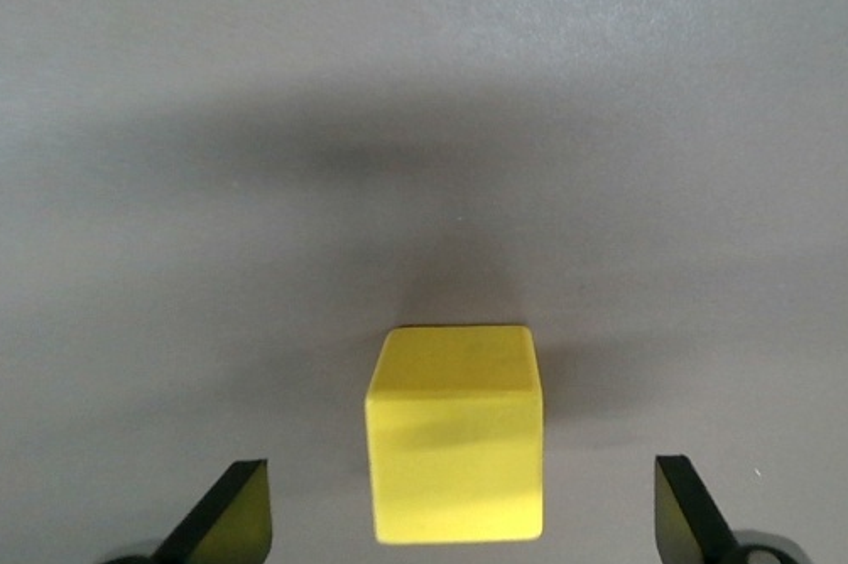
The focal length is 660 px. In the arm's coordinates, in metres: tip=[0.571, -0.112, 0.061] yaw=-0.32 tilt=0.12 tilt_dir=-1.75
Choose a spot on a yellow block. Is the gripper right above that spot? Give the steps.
Yellow block: pixel (455, 397)
Going straight down, the gripper lands at: (465, 433)
Error right in the image ≈ -0.003 m
Error up in the image ≈ 0.011 m
Image right, in the arm's axes = (cos(yaw), sin(yaw)) = (cos(-0.32), sin(-0.32)) = (0.949, -0.315)
Image up, in the arm's axes = (-sin(yaw), cos(yaw)) = (0.315, 0.949)
Move = error right × image right + error up × image up = -0.003 × (0.949, -0.315) + 0.011 × (0.315, 0.949) = (0.001, 0.011) m
Target = tip + move = (0.571, -0.112) + (0.001, 0.011) = (0.572, -0.101) m
Distance to move = √(0.001² + 0.011²) = 0.011 m
Lined up (within 0.02 m)? 0.011 < 0.02, so yes
